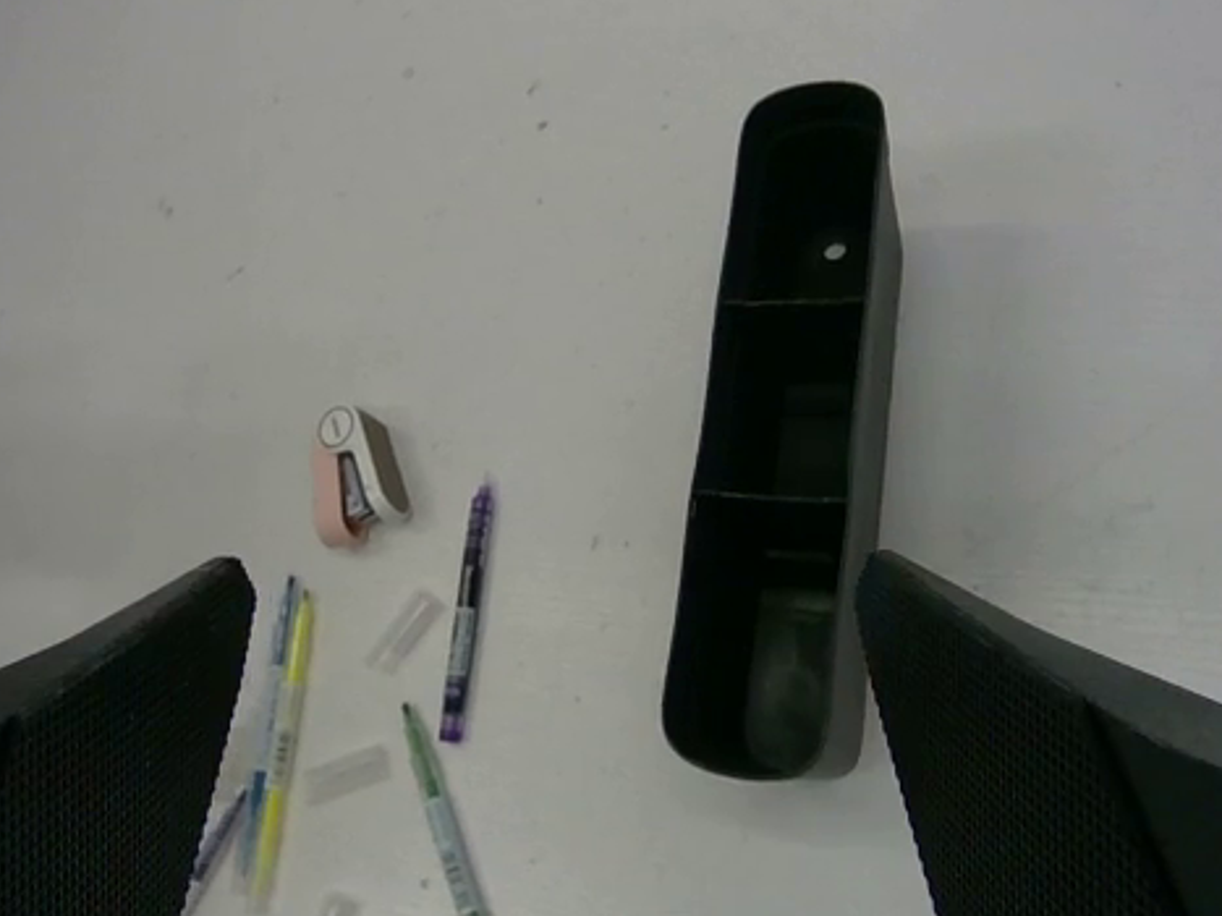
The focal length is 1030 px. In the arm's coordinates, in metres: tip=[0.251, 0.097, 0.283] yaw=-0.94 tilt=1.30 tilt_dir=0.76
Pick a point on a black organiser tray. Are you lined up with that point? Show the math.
Black organiser tray: at (762, 702)
Going straight down, the gripper lands at: (823, 706)
Gap right in the image ≈ -0.040 m
Gap up in the image ≈ 0.013 m
Image right, in the arm's axes = (cos(yaw), sin(yaw)) = (cos(-0.94), sin(-0.94)) = (0.590, -0.808)
Image up, in the arm's axes = (-sin(yaw), cos(yaw)) = (0.808, 0.590)
Move = gap right × image right + gap up × image up = -0.040 × (0.590, -0.808) + 0.013 × (0.808, 0.590) = (-0.013, 0.040) m
New position = tip + move = (0.251, 0.097) + (-0.013, 0.040) = (0.238, 0.137) m
Length of the move = √((-0.013)² + 0.040²) = 0.042 m
Lined up (within 0.02 m)? 0.042 ≥ 0.02, so no
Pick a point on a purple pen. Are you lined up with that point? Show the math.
Purple pen: at (453, 713)
Going straight down, the gripper lands at: (823, 706)
Gap right in the image ≈ -0.176 m
Gap up in the image ≈ 0.016 m
Image right, in the arm's axes = (cos(yaw), sin(yaw)) = (cos(-0.94), sin(-0.94)) = (0.590, -0.808)
Image up, in the arm's axes = (-sin(yaw), cos(yaw)) = (0.808, 0.590)
Move = gap right × image right + gap up × image up = -0.176 × (0.590, -0.808) + 0.016 × (0.808, 0.590) = (-0.091, 0.152) m
New position = tip + move = (0.251, 0.097) + (-0.091, 0.152) = (0.160, 0.249) m
Length of the move = √((-0.091)² + 0.152²) = 0.177 m
Lined up (within 0.02 m)? 0.177 ≥ 0.02, so no
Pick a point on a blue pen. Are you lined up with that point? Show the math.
Blue pen: at (291, 590)
Going straight down, the gripper lands at: (823, 706)
Gap right in the image ≈ -0.270 m
Gap up in the image ≈ 0.080 m
Image right, in the arm's axes = (cos(yaw), sin(yaw)) = (cos(-0.94), sin(-0.94)) = (0.590, -0.808)
Image up, in the arm's axes = (-sin(yaw), cos(yaw)) = (0.808, 0.590)
Move = gap right × image right + gap up × image up = -0.270 × (0.590, -0.808) + 0.080 × (0.808, 0.590) = (-0.095, 0.265) m
New position = tip + move = (0.251, 0.097) + (-0.095, 0.265) = (0.156, 0.362) m
Length of the move = √((-0.095)² + 0.265²) = 0.282 m
Lined up (within 0.02 m)? 0.282 ≥ 0.02, so no
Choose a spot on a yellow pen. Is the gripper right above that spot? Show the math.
Yellow pen: at (286, 734)
Going straight down, the gripper lands at: (823, 706)
Gap right in the image ≈ -0.264 m
Gap up in the image ≈ 0.011 m (measured parallel to the ground, though from here the point appears below the landing spot)
Image right, in the arm's axes = (cos(yaw), sin(yaw)) = (cos(-0.94), sin(-0.94)) = (0.590, -0.808)
Image up, in the arm's axes = (-sin(yaw), cos(yaw)) = (0.808, 0.590)
Move = gap right × image right + gap up × image up = -0.264 × (0.590, -0.808) + 0.011 × (0.808, 0.590) = (-0.147, 0.220) m
New position = tip + move = (0.251, 0.097) + (-0.147, 0.220) = (0.104, 0.317) m
Length of the move = √((-0.147)² + 0.220²) = 0.265 m
Lined up (within 0.02 m)? 0.265 ≥ 0.02, so no
